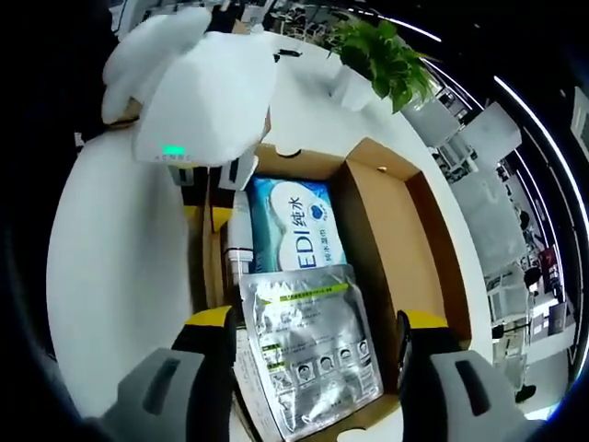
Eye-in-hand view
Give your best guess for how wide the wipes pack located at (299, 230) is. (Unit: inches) 3.5 in
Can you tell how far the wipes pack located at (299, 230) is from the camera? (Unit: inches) 7.4 in
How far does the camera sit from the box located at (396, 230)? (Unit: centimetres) 22.2 cm
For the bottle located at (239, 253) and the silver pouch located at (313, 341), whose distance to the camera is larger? The bottle
